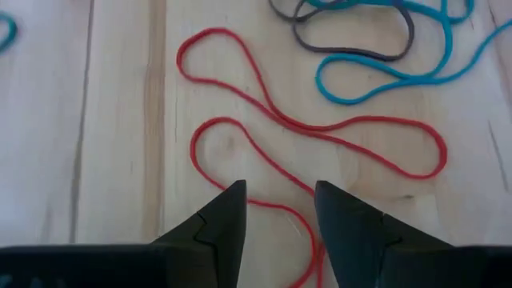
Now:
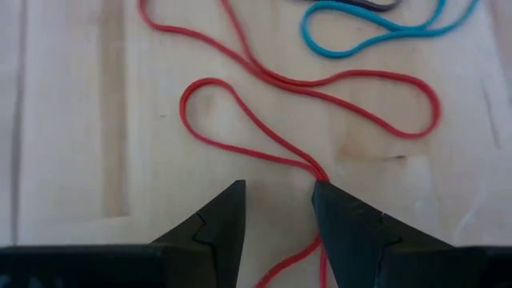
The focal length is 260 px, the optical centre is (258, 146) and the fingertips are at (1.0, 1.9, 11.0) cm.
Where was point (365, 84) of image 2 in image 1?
[375, 129]
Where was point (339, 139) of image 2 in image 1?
[350, 178]
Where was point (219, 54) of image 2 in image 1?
[242, 101]
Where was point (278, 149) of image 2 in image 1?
[291, 187]
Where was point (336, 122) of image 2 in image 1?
[347, 164]
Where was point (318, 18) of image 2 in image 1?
[331, 68]
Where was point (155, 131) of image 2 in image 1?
[187, 169]
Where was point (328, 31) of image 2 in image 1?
[339, 80]
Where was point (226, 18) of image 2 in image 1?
[250, 70]
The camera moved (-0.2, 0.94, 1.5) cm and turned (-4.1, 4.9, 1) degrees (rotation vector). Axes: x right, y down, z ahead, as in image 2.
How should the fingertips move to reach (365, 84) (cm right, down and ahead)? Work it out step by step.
In image 1: (375, 129)
Lens distortion: small
Corrected for the turn = (375, 129) rotated by (4.1, -4.9, -1) degrees = (349, 109)
Shift in y = 109 - 84 = 25 px
Pixels from centre = 109 - 146 = -37 px
Depth = (focal length · move down - pixels from centre · move ahead) / shift = (260 · 0.94 - (-37) · 1.5) / 25 = (244.4 - (-55.5)) / 25 = 299.9 / 25 = 12.0 cm
Right of the camera = (x - centre x) · depth / focal length = (365 - 258) · 12.0 / 260 = 4.9 cm
Down from the camera = (y - centre y) · depth / focal length = (84 - 146) · 12.0 / 260 = -2.9 cm
From the fingertips = (right, down, depth) - fingertips = (4.9, -2.9, 12.0) - (1.0, 1.9, 11.0) = (3.9, -4.8, 1.0) cm
Between the fingers? no
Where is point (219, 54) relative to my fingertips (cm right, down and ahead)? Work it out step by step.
In image 1: (242, 101)
Lens distortion: small
Corrected for the turn = (242, 101) rotated by (4.1, -4.9, -1) degrees = (218, 82)
Shift in y = 82 - 54 = 28 px
Pixels from centre = 82 - 146 = -64 px
Depth = (focal length · move down - pixels from centre · move ahead) / shift = (260 · 0.94 - (-64) · 1.5) / 28 = (244.4 - (-96)) / 28 = 340.4 / 28 = 12.2 cm
Right of the camera = (x - centre x) · depth / focal length = (219 - 258) · 12.2 / 260 = -1.8 cm
Down from the camera = (y - centre y) · depth / focal length = (54 - 146) · 12.2 / 260 = -4.3 cm
From the fingertips = (right, down, depth) - fingertips = (-1.8, -4.3, 12.2) - (1.0, 1.9, 11.0) = (-2.8, -6.2, 1.2) cm
Between the fingers? no
